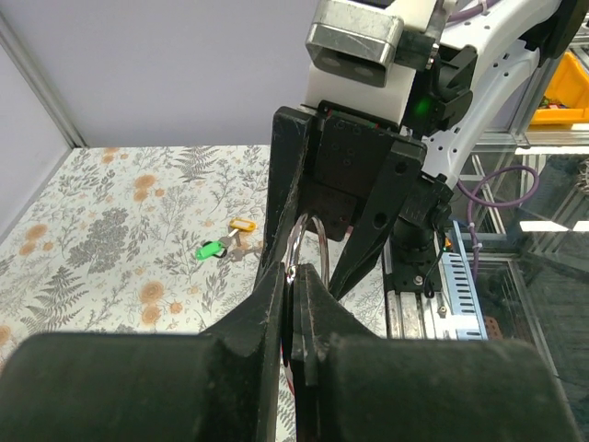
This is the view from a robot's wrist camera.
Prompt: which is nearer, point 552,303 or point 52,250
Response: point 552,303

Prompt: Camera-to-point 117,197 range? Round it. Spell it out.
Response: seventy-three centimetres

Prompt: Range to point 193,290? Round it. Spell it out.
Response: fifty-seven centimetres

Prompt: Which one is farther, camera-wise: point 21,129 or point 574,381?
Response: point 21,129

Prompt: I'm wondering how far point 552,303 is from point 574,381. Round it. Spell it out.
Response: eleven centimetres

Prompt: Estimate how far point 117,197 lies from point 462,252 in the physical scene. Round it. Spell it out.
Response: sixty-six centimetres

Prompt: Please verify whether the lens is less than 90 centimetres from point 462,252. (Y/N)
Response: Y

